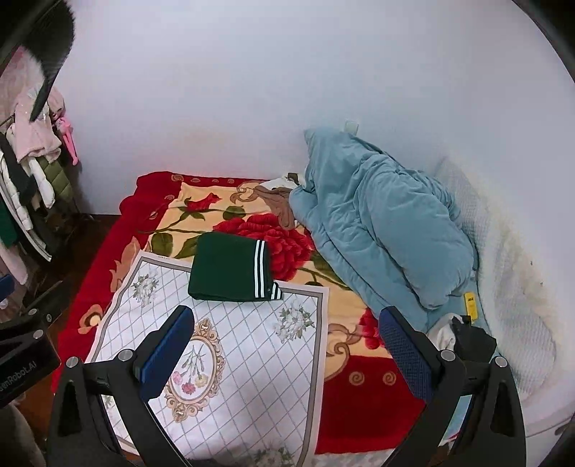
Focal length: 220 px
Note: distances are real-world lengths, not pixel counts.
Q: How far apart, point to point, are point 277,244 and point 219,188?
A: 54.2 cm
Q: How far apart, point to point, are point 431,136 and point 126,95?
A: 191.6 cm
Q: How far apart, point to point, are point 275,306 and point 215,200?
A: 69.9 cm
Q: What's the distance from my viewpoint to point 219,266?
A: 81.6 cm
